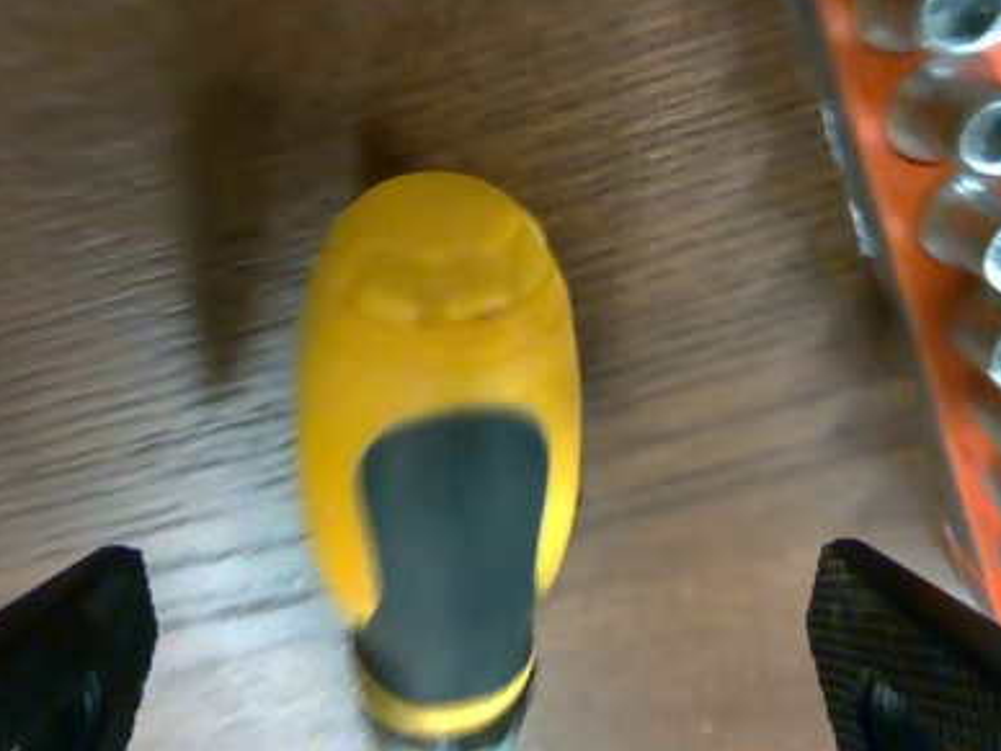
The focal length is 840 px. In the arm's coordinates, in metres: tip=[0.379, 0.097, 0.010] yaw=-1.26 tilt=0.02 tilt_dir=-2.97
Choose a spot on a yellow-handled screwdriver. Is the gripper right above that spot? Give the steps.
Yellow-handled screwdriver: pixel (442, 388)
Spot straight below the gripper: (480, 587)
Offset right in the picture ≈ -0.004 m
Offset up in the picture ≈ 0.033 m
Picture right, in the arm's axes = (cos(yaw), sin(yaw)) = (cos(-1.26), sin(-1.26)) = (0.306, -0.952)
Picture up, in the arm's axes = (-sin(yaw), cos(yaw)) = (0.952, 0.306)
Move = offset right * picture right + offset up * picture up = -0.004 * (0.306, -0.952) + 0.033 * (0.952, 0.306) = (0.030, 0.014) m
Goal = tip + move = (0.379, 0.097) + (0.030, 0.014) = (0.409, 0.111) m
Length of the move = sqrt(0.030^2 + 0.014^2) = 0.033 m
Lined up (within 0.02 m)? 0.033 >= 0.02, so no
